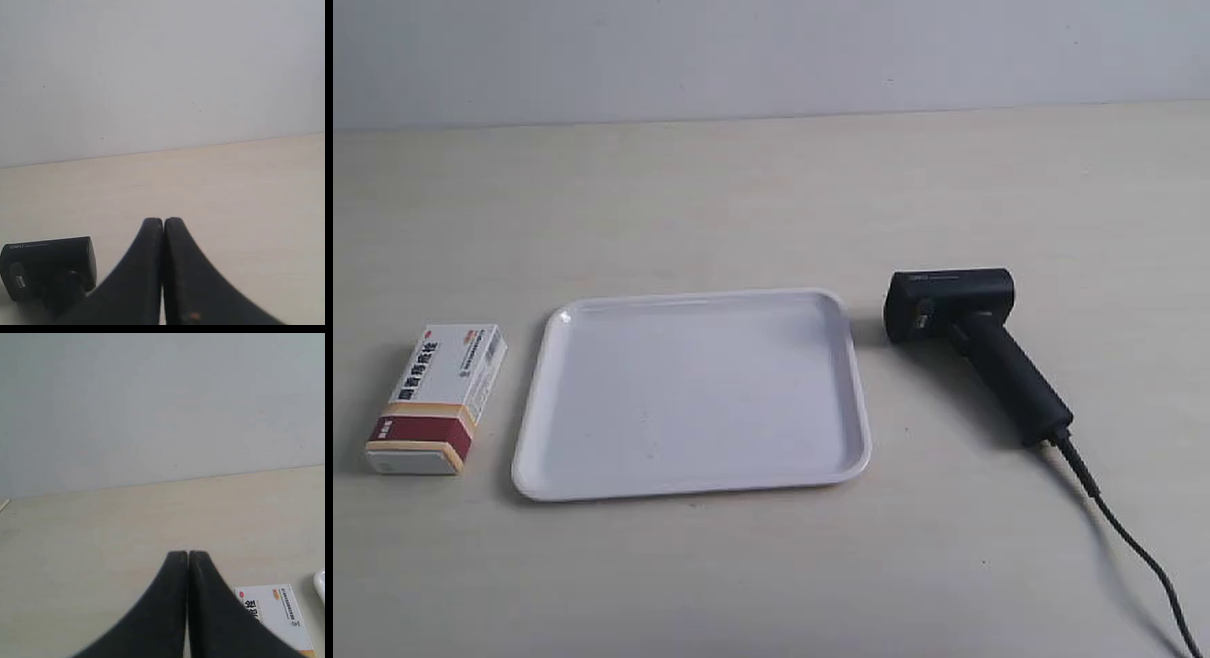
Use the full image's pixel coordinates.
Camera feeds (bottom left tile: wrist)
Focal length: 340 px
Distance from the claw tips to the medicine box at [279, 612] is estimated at 10.3 in.
